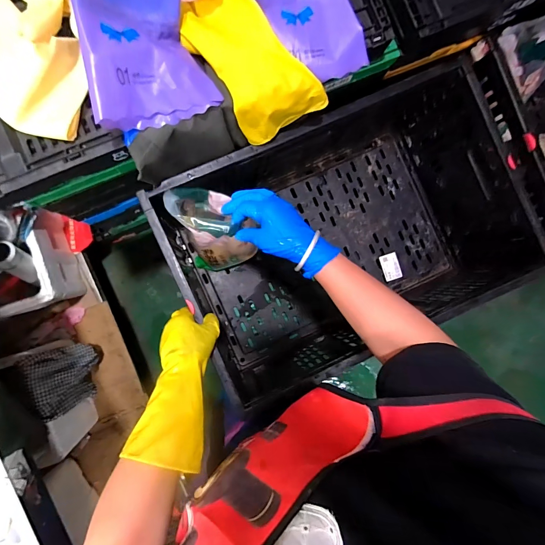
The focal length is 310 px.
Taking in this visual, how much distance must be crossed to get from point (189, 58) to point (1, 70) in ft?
0.768

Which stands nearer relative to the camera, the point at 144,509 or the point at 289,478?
the point at 289,478

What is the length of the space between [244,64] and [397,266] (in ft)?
1.757

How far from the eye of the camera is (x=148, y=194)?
1.518 feet

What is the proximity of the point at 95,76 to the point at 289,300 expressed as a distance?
0.539m

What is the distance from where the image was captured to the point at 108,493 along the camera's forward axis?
0.308 m

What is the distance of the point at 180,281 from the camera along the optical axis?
0.468m

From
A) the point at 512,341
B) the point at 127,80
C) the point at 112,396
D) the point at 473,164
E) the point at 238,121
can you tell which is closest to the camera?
the point at 127,80

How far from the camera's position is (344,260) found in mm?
422

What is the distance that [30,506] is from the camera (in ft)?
1.370

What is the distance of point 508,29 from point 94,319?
1.160m

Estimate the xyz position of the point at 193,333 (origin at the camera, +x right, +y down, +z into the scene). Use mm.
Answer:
(-114, 86, 427)

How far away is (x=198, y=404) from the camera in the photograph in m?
0.371

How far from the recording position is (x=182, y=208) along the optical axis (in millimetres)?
514

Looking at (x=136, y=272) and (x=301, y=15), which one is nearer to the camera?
(x=301, y=15)

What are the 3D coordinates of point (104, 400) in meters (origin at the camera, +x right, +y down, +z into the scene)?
(-0.552, 0.420, 0.959)

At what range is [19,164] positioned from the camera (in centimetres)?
37.3

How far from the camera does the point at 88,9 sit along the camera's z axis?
1.015 ft

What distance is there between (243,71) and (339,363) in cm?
44.0

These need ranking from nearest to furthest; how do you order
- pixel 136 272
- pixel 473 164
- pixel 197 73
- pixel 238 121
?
pixel 197 73, pixel 238 121, pixel 473 164, pixel 136 272

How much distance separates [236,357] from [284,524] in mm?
495

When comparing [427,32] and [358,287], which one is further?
[427,32]

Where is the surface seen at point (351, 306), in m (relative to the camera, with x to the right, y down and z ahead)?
(0.101, 0.044, 0.411)
